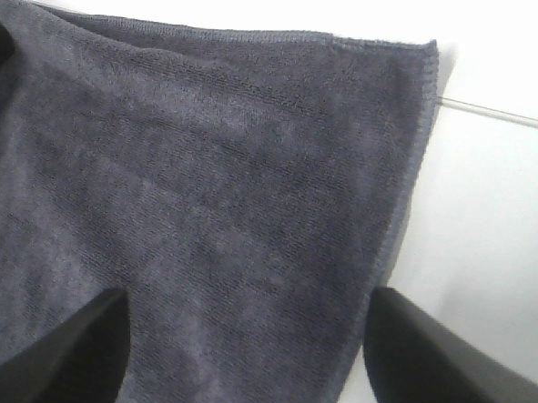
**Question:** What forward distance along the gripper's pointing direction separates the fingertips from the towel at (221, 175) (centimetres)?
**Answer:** It's 9.0 cm.

